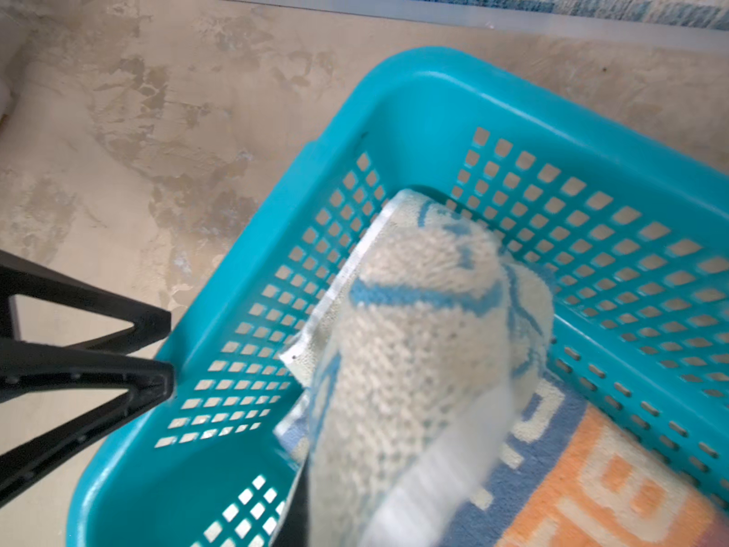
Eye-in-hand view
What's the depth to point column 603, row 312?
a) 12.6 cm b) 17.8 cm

b) 17.8 cm

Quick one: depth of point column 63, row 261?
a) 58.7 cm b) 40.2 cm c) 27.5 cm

c) 27.5 cm

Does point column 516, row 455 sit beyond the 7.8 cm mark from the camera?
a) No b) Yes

b) Yes

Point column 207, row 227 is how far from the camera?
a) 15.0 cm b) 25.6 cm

b) 25.6 cm

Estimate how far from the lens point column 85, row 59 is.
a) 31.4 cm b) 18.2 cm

a) 31.4 cm

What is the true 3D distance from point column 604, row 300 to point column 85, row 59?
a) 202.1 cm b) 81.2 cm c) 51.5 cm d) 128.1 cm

c) 51.5 cm

